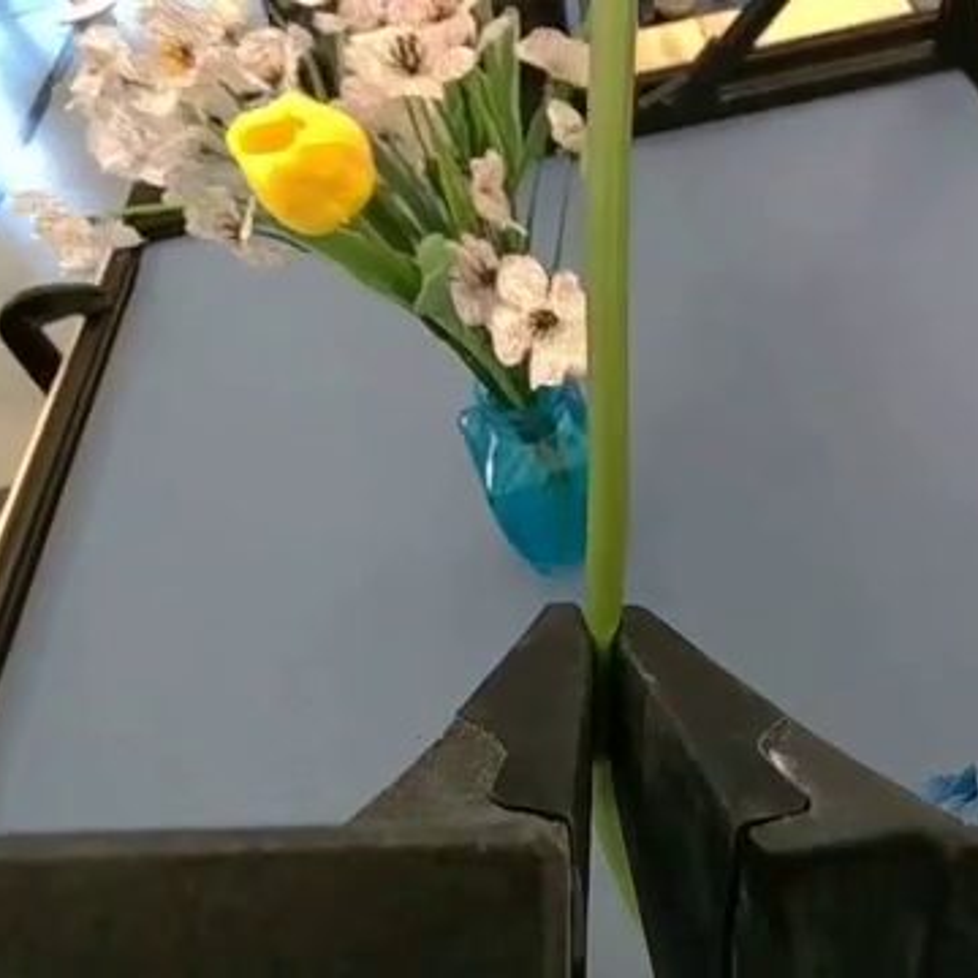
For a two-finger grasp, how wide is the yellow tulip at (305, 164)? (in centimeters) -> 3.5 cm
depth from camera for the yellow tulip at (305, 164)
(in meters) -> 0.224 m
